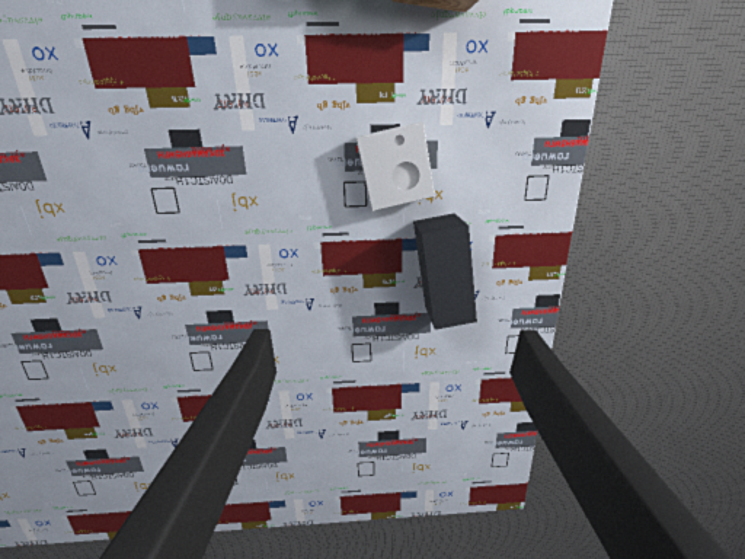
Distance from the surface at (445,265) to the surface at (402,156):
4 inches
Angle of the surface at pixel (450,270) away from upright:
90 degrees
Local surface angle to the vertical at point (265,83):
90 degrees
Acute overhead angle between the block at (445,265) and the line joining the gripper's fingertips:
79 degrees
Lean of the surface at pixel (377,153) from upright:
90 degrees
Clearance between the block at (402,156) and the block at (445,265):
1 inch
